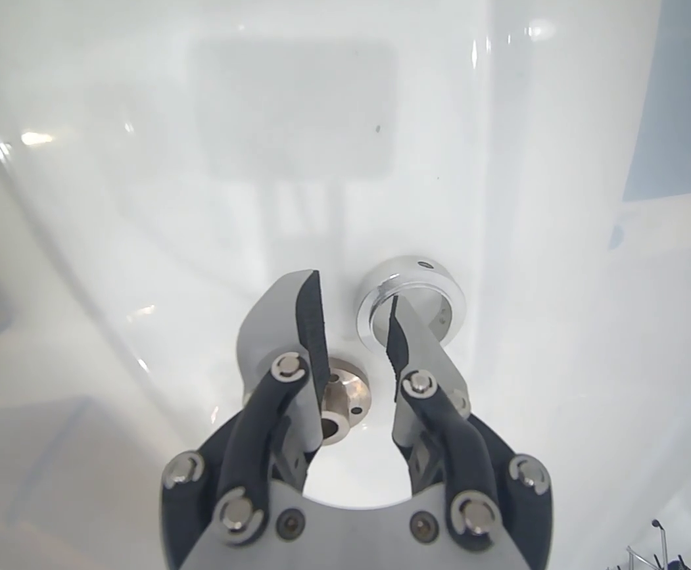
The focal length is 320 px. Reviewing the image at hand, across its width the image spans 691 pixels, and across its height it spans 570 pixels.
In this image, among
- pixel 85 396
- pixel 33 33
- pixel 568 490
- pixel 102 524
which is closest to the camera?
pixel 33 33

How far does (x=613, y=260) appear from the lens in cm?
14.4

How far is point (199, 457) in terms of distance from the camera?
0.07m

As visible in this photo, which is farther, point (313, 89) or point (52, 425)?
point (52, 425)

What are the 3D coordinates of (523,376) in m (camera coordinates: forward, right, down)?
(0.178, 0.106, 0.054)

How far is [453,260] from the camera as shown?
0.14m

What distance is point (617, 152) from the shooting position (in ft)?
0.39

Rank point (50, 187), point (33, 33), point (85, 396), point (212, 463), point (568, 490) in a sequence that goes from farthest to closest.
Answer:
point (568, 490) > point (85, 396) > point (50, 187) > point (33, 33) > point (212, 463)

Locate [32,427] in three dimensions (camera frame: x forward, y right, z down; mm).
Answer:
(152, -162, 73)

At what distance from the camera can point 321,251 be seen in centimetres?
13.6

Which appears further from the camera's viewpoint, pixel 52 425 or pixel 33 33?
pixel 52 425

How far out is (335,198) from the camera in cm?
12.5

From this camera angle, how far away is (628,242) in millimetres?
140

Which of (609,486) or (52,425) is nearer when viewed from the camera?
(52,425)

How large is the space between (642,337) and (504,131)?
0.515 feet

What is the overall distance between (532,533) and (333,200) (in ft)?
0.38

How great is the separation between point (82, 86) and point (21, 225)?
6.3 cm

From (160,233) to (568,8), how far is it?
0.17m

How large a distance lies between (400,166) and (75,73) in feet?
0.37

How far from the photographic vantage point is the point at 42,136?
109mm

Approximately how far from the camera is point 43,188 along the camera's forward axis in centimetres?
11.7

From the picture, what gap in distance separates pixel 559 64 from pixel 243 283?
14.5 cm

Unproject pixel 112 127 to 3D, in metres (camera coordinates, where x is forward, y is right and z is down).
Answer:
(0.110, -0.080, -0.054)
